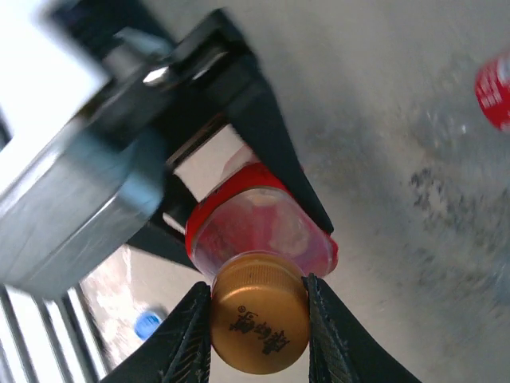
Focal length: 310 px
Prompt: how far is the cap seen at <253, 282> away from the gripper tips
No need to be exact.
Response: roughly 17 millimeters

